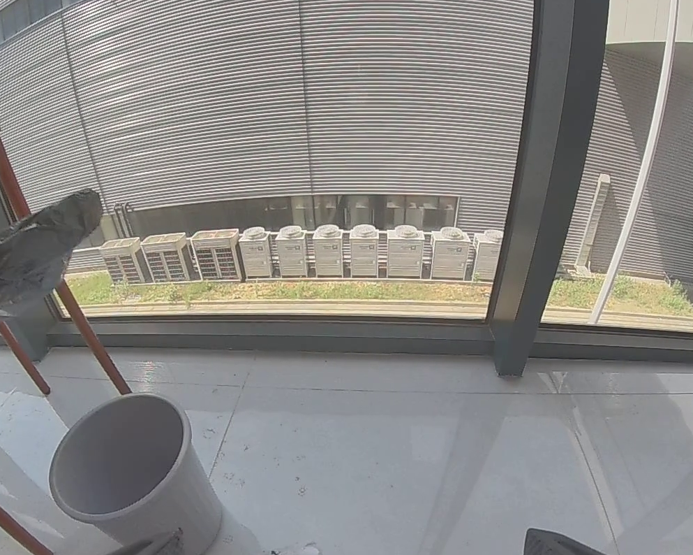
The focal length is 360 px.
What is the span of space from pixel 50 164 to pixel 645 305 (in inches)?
68.30

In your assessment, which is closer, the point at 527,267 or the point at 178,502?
the point at 178,502

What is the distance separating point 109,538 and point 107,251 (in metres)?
0.78

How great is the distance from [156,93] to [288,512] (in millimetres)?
939

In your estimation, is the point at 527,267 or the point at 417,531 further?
the point at 527,267

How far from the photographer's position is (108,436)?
1.662 ft

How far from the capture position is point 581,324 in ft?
3.07

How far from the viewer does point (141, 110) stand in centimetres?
79.2

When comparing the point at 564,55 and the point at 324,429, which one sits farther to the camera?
the point at 324,429

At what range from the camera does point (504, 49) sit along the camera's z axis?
2.230 ft

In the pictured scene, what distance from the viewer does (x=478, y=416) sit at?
29.23 inches

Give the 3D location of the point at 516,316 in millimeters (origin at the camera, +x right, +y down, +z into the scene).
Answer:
(386, 78, 776)

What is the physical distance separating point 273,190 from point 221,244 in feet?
0.68

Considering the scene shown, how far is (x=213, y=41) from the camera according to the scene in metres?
0.72

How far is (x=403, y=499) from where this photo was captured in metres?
0.57

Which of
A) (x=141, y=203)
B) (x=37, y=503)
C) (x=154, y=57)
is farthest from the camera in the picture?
(x=141, y=203)

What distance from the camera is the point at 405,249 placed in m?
0.91

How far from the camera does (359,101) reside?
76.6cm

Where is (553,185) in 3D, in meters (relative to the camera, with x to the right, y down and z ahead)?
(0.383, -0.186, 0.635)

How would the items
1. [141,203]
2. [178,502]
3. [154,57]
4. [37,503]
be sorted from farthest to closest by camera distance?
[141,203] > [154,57] > [37,503] > [178,502]

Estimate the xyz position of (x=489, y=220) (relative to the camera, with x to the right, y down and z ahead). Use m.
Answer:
(0.339, -0.145, 0.851)

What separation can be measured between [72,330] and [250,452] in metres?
0.81

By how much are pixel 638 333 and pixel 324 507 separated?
1.03 metres
